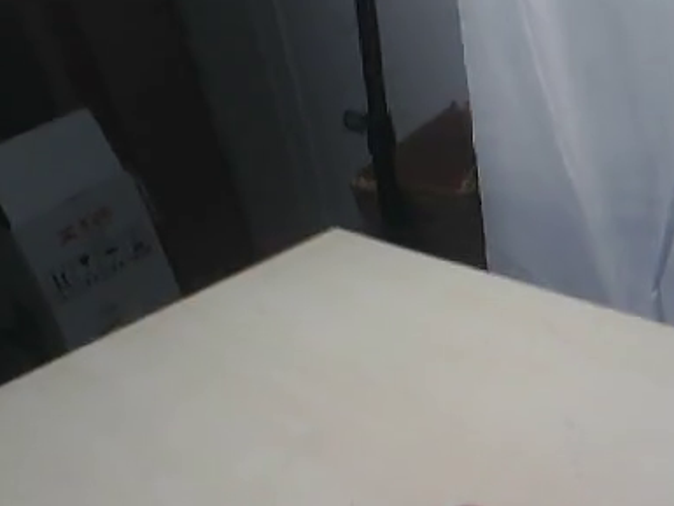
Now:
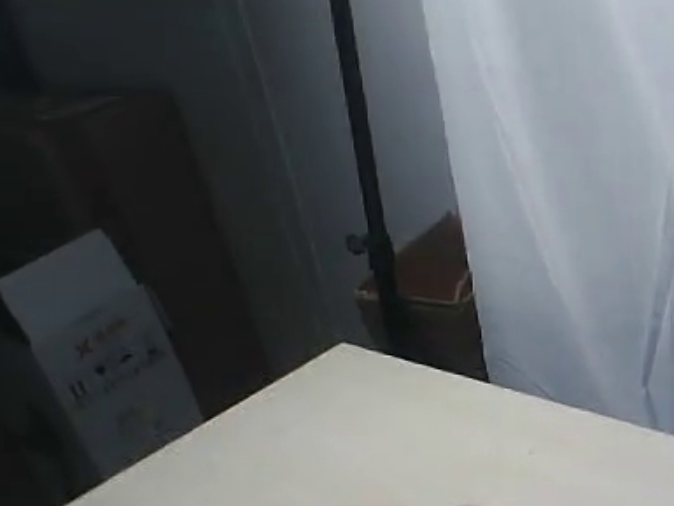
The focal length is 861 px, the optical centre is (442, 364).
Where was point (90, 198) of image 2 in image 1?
[77, 78]
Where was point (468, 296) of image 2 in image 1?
[471, 187]
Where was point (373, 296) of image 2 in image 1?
[371, 185]
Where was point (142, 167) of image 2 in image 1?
[133, 48]
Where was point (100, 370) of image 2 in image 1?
[84, 260]
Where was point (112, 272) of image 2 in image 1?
[98, 156]
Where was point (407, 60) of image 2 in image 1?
out of view
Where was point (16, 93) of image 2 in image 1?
out of view
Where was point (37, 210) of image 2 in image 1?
[21, 89]
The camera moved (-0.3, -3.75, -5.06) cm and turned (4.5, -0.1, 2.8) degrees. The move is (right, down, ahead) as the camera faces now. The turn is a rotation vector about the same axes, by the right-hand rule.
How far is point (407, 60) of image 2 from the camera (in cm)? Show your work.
In image 1: out of view, so can't triangulate
Depth by eye: about 103.3 cm
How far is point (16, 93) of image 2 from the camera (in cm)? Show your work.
In image 1: out of view, so can't triangulate
Depth by eye: about 190.9 cm
